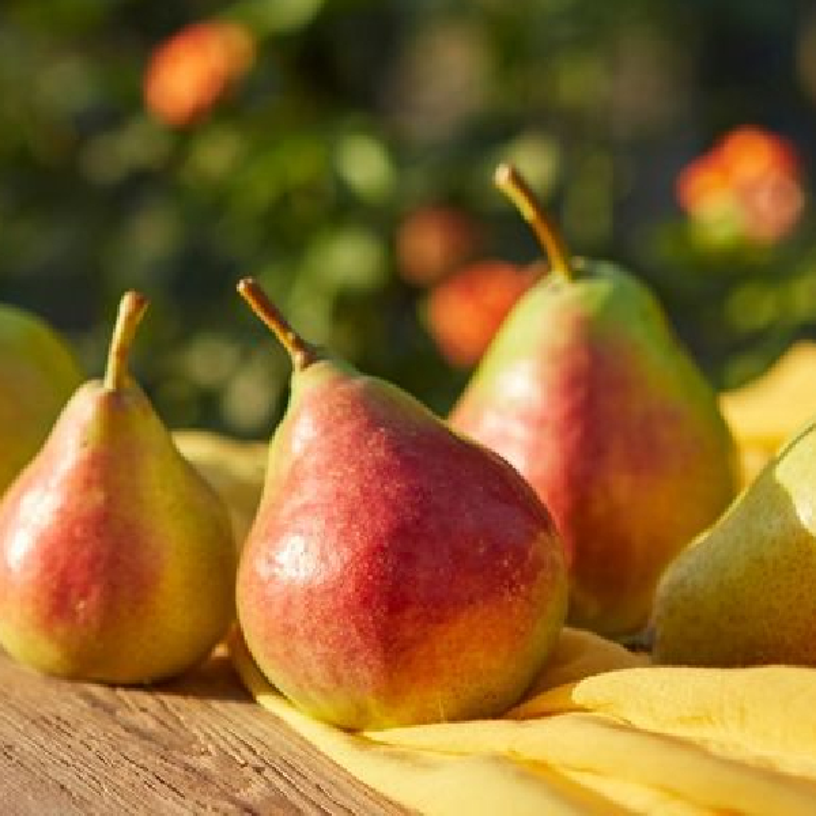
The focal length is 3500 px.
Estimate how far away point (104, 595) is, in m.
0.839
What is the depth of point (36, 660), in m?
0.860
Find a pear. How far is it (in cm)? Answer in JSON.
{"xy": [601, 426], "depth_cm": 89.1}
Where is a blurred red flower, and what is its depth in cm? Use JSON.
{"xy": [744, 187], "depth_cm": 147.2}
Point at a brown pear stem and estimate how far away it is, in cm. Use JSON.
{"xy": [535, 218], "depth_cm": 89.7}
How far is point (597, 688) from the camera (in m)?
0.794
